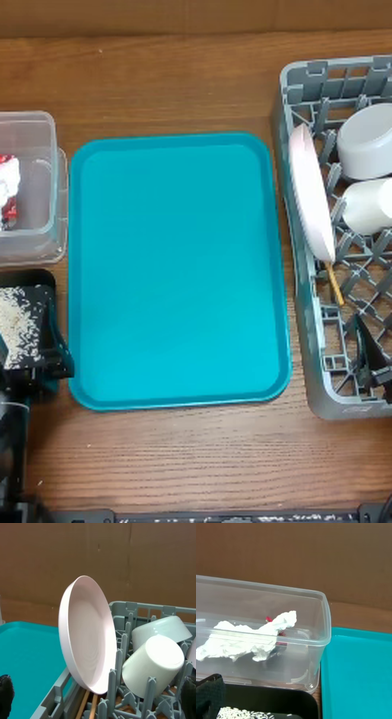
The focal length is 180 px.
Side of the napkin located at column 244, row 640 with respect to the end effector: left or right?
Hmm, left.
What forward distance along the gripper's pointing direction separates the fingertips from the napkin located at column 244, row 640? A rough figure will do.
It's 13 centimeters.
